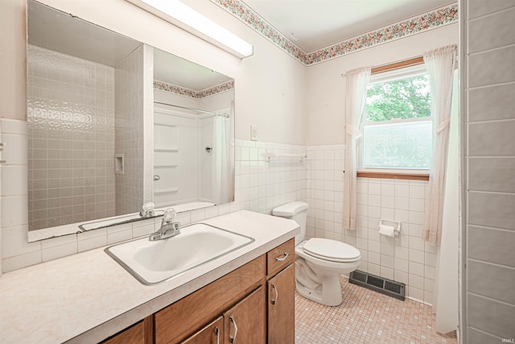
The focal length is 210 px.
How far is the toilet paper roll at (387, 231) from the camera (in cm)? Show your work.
Edge pixels: (379, 229), (394, 232)
Physical span: about 14.2 cm
Span in the image = sqrt((394 - 379)^2 + (232 - 229)^2) = 15 px
Depth = focal length * physical span / span in the image = 210 * 14.2 / 15 = 198.8 cm
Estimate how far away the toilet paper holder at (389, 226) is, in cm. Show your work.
Edge pixels: (378, 227), (400, 227)
Physical span: about 20.8 cm
Span in the image = 400 - 378 = 22 px
Depth = focal length * physical span / span in the image = 210 * 20.8 / 22 = 198.5 cm
